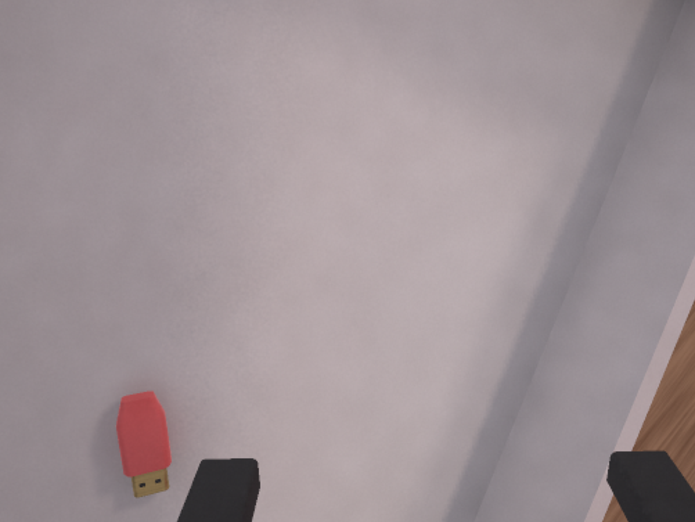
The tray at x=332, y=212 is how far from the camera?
around 0.147 meters
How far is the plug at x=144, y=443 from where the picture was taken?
around 0.139 meters
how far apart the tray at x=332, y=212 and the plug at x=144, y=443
around 0.072 meters
